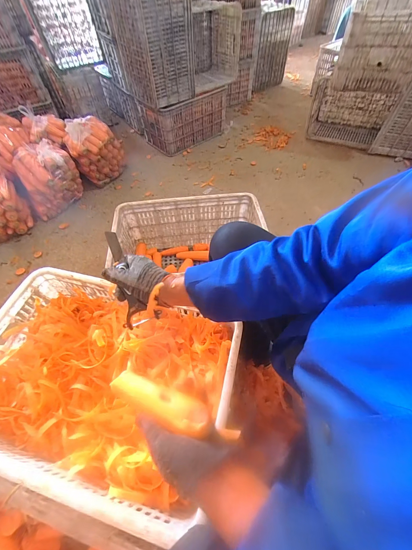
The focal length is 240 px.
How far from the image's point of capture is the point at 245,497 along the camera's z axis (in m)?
0.270

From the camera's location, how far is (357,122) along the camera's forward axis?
1694mm

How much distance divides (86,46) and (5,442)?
2.682 meters

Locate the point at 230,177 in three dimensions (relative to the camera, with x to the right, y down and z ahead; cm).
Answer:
(15.0, -59.7, 146.8)

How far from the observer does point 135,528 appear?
15.34 inches

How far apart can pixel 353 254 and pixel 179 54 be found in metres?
1.738

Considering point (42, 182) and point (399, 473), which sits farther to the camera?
point (42, 182)

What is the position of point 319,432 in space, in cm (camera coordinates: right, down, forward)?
(12.7, 17.4, 27.7)

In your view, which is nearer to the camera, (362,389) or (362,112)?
(362,389)

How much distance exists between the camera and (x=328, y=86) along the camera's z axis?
155.0cm

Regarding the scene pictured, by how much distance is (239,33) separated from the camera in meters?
1.986

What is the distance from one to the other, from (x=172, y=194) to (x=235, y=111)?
1.286m

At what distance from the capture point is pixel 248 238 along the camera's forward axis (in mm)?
518

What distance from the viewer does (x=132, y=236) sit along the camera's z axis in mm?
1031

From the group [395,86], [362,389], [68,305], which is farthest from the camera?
[395,86]

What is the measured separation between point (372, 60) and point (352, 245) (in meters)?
1.332

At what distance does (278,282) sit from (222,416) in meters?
0.290

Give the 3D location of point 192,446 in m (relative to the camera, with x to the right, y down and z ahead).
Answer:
(-0.017, 0.212, 0.305)

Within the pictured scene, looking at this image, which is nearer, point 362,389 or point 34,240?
point 362,389

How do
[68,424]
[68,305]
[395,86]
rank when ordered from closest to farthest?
[68,424]
[68,305]
[395,86]

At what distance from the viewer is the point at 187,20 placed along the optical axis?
151.7cm

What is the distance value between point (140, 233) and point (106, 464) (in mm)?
780

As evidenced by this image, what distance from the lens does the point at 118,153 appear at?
4.661 ft
